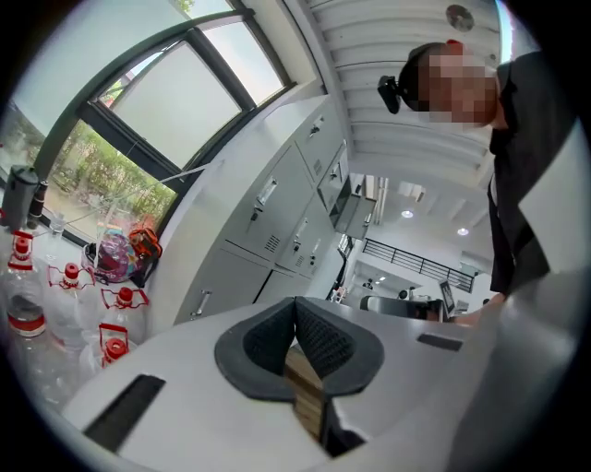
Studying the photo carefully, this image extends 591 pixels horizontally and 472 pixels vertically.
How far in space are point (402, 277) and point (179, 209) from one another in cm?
723.1

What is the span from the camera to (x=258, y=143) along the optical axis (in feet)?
1.872

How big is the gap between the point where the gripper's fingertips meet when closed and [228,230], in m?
0.370

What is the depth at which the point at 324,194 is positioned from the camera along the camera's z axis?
2.643ft

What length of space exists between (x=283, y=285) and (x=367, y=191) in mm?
5507

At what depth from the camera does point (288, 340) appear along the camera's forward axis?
94mm

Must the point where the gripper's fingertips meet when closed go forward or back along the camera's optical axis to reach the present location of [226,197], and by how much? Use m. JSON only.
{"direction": "forward", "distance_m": 0.346}

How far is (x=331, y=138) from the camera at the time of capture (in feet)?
2.299

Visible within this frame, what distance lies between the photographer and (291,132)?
0.484 meters

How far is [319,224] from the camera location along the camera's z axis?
2.945 ft

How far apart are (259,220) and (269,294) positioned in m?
0.409

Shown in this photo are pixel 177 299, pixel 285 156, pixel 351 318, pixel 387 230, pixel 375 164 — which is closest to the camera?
pixel 351 318

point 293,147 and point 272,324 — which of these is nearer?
point 272,324

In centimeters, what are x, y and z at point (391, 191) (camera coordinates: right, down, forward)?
(372.9, -158.3, 459.4)

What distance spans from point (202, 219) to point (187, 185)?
0.543m

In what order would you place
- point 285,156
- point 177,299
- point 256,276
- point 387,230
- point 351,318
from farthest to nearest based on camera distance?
point 387,230, point 256,276, point 285,156, point 177,299, point 351,318

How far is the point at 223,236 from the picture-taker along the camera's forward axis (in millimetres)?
400

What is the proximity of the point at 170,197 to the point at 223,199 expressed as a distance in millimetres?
644

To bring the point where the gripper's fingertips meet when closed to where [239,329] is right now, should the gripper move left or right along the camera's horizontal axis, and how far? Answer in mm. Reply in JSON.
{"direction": "left", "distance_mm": 37}

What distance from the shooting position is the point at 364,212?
1.160m

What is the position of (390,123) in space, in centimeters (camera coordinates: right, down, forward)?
(117.8, -134.5, 125.4)

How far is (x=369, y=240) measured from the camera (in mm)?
6126

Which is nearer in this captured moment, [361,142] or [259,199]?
[259,199]

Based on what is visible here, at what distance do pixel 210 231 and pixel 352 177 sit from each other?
294.3 centimetres

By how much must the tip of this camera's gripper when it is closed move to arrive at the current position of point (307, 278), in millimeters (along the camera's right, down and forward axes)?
(84, 296, 897)

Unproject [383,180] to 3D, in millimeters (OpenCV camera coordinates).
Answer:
(3244, -1911, 4404)

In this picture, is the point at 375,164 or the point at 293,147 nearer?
the point at 293,147
